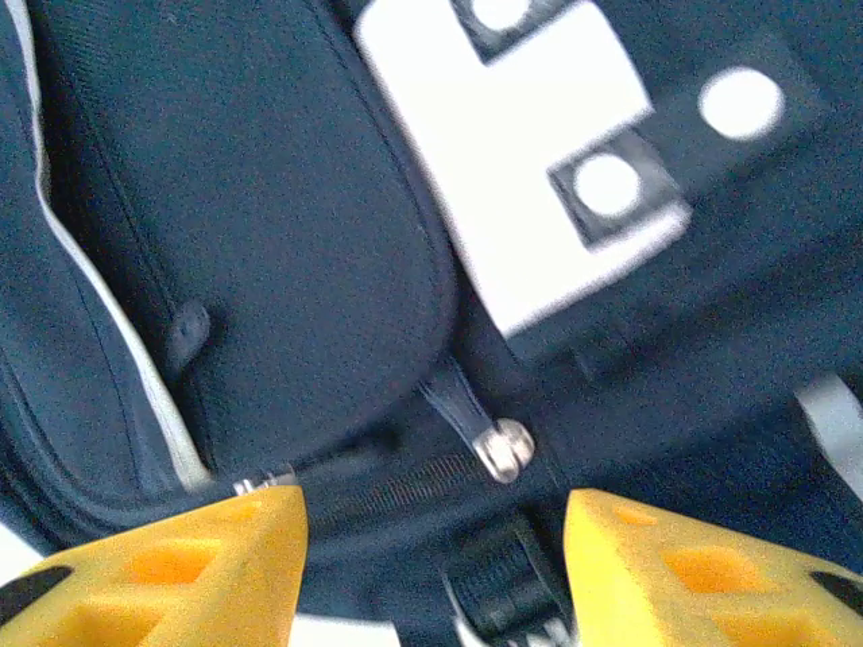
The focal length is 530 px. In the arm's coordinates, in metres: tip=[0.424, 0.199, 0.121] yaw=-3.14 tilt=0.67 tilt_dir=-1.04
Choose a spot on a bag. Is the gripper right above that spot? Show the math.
Bag: pixel (244, 309)
Spot straight below the gripper: (508, 465)
Offset right in the image: about -0.086 m
Offset up in the image: about 0.045 m
Image right, in the arm's axes = (cos(yaw), sin(yaw)) = (cos(-3.14), sin(-3.14)) = (-1.000, -0.002)
Image up, in the arm's axes = (-sin(yaw), cos(yaw)) = (0.002, -1.000)
Move = offset right * image right + offset up * image up = -0.086 * (-1.000, -0.002) + 0.045 * (0.002, -1.000) = (0.086, -0.045) m
Target = tip + move = (0.424, 0.199) + (0.086, -0.045) = (0.510, 0.154) m
Length of the move = sqrt(0.086^2 + (-0.045)^2) = 0.097 m
Lined up (within 0.02 m)? 0.097 >= 0.02, so no
